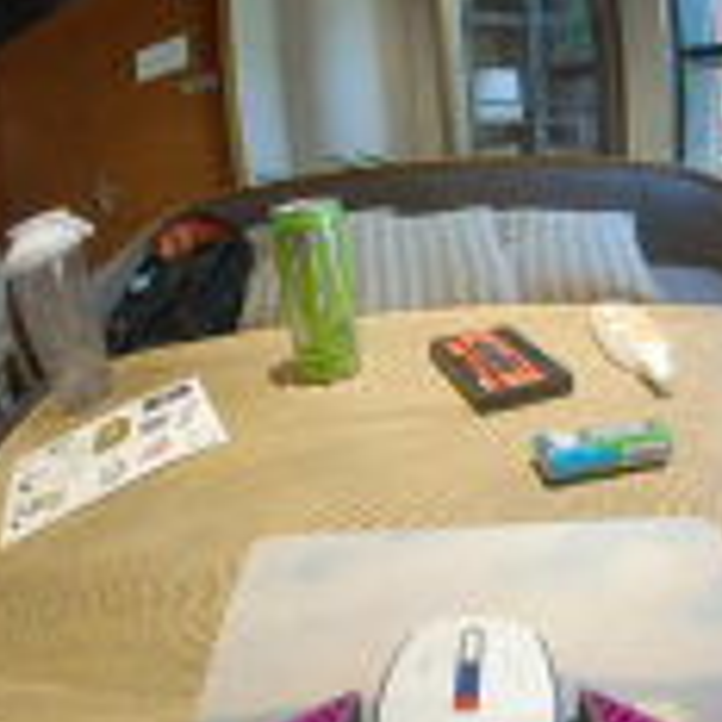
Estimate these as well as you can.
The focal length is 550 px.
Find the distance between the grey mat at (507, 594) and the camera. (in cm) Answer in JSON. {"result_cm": 22.9}
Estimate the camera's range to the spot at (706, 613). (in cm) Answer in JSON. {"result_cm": 19.1}
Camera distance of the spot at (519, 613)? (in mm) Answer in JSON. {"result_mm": 217}
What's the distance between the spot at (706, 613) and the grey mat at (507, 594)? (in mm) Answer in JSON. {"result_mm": 97}
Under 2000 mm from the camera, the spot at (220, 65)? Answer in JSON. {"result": false}
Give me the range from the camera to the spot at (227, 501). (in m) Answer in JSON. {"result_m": 0.340}
